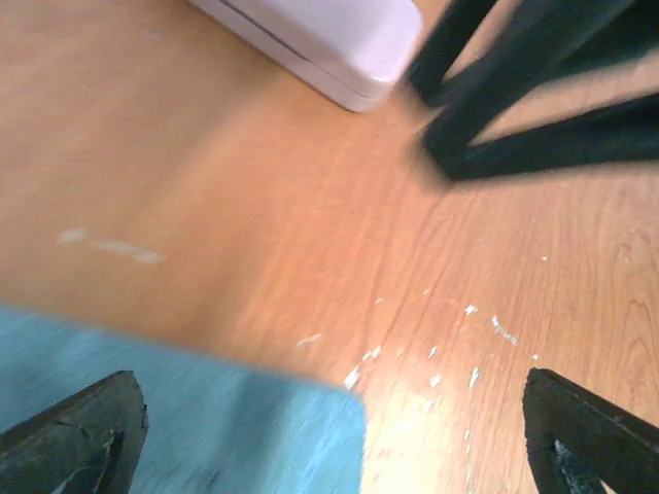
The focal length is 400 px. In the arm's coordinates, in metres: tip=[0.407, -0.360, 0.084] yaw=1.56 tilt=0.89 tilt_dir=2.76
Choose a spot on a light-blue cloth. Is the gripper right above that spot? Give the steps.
Light-blue cloth: at (234, 429)
Spot straight below the gripper: (276, 398)
Offset right in the picture ~ -0.014 m
Offset up in the picture ~ -0.010 m
Picture right, in the arm's axes = (cos(yaw), sin(yaw)) = (cos(1.56), sin(1.56)) = (0.011, 1.000)
Picture up, in the arm's axes = (-sin(yaw), cos(yaw)) = (-1.000, 0.011)
Move = offset right * picture right + offset up * picture up = -0.014 * (0.011, 1.000) + (-0.010) * (-1.000, 0.011) = (0.010, -0.014) m
Target = tip + move = (0.407, -0.360) + (0.010, -0.014) = (0.417, -0.374) m
Length of the move = sqrt(0.010**2 + (-0.014)**2) = 0.017 m
Lined up (within 0.02 m)? 0.017 < 0.02, so yes
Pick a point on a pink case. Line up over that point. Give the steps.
Pink case: at (348, 46)
Spot straight below the gripper: (276, 398)
Offset right in the picture ~ 0.025 m
Offset up in the picture ~ 0.160 m
Picture right, in the arm's axes = (cos(yaw), sin(yaw)) = (cos(1.56), sin(1.56)) = (0.011, 1.000)
Picture up, in the arm's axes = (-sin(yaw), cos(yaw)) = (-1.000, 0.011)
Move = offset right * picture right + offset up * picture up = 0.025 * (0.011, 1.000) + 0.160 * (-1.000, 0.011) = (-0.160, 0.027) m
Target = tip + move = (0.407, -0.360) + (-0.160, 0.027) = (0.247, -0.333) m
Length of the move = sqrt((-0.160)**2 + 0.027**2) = 0.162 m
Lined up before moving (within 0.02 m)? 0.162 >= 0.02, so no
